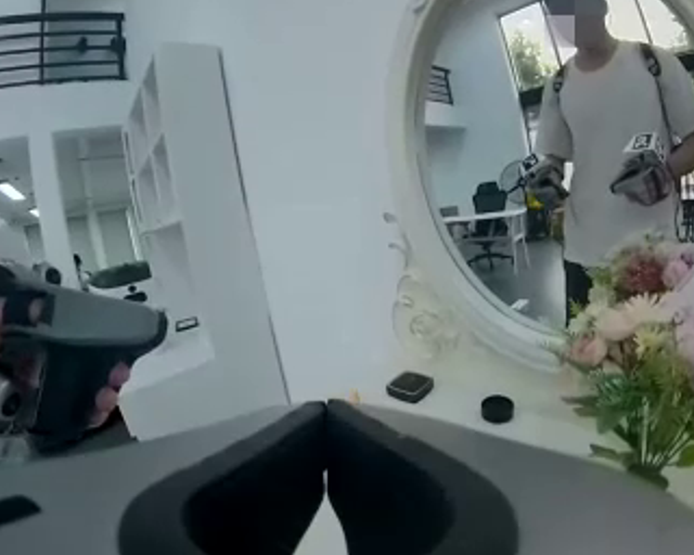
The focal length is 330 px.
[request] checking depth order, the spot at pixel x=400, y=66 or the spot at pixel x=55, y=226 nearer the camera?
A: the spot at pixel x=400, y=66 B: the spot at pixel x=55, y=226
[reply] A
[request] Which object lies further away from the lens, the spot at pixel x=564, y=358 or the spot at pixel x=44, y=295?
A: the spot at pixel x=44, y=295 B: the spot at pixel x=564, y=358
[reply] B
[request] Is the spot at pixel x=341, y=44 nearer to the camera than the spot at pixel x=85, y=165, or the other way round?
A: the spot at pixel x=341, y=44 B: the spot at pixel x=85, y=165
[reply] A
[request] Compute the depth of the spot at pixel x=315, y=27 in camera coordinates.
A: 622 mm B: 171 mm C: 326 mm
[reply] A
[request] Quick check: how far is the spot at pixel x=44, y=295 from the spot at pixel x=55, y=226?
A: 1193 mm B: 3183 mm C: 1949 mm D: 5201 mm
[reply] B
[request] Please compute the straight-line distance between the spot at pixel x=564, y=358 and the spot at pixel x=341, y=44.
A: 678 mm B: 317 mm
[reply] A
